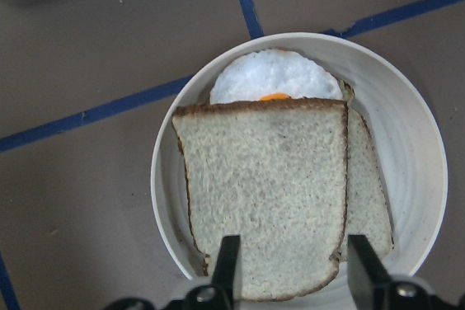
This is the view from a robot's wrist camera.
object width the bread at (266, 160) (centimeters) = 10.2
straight-line distance the plate at (406, 133) to the bread at (266, 160) (centimeters) = 10.4
